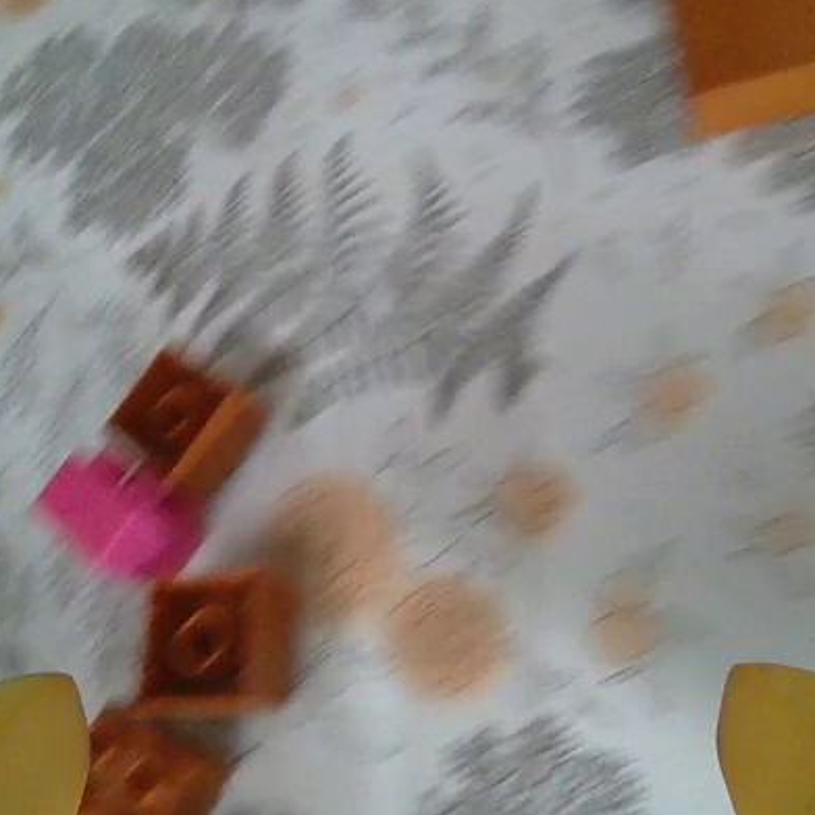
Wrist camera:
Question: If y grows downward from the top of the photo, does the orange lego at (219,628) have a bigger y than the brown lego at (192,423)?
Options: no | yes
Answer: yes

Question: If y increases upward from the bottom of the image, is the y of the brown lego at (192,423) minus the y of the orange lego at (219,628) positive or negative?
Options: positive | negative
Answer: positive

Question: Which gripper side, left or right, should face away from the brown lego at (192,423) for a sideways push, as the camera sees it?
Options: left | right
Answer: right

